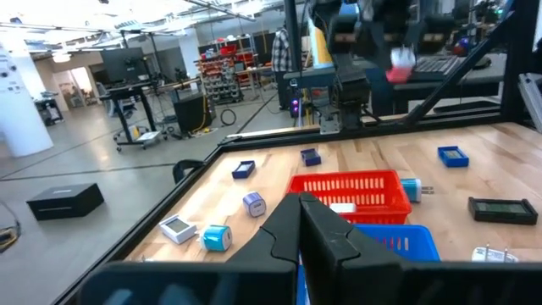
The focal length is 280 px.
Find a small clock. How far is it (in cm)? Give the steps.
Position in the image: (178, 229)
Edge pixels: (170, 238), (183, 220)
Apparent size = √((183 − 170)² + (238 − 220)²) = 22 px
Actual size ≈ 3.3 cm
Depth = focal length × actual size ÷ apparent size = 280 × 3.3 ÷ 22 = 42.0 cm
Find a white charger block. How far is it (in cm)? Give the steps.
Position in the image: (252, 200)
Edge pixels: (249, 193), (260, 215)
Apparent size = √((260 − 249)² + (215 − 193)²) = 25 px
Actual size ≈ 4.2 cm
Depth = focal length × actual size ÷ apparent size = 280 × 4.2 ÷ 25 = 47.0 cm
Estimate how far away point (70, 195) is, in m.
2.41
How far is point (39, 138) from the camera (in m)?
4.60
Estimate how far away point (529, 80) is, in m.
0.58
